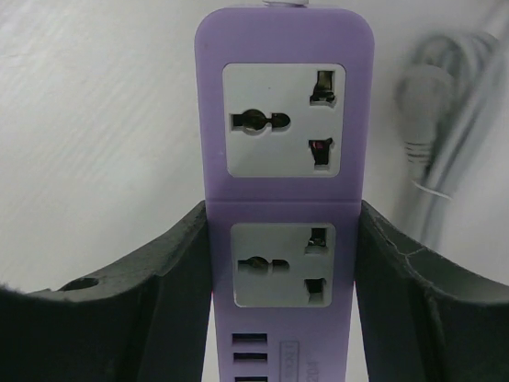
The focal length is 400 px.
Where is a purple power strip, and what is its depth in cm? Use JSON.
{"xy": [315, 36], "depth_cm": 10.4}
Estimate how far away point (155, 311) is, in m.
0.07
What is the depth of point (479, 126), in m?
0.22
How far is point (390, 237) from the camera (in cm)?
10.3
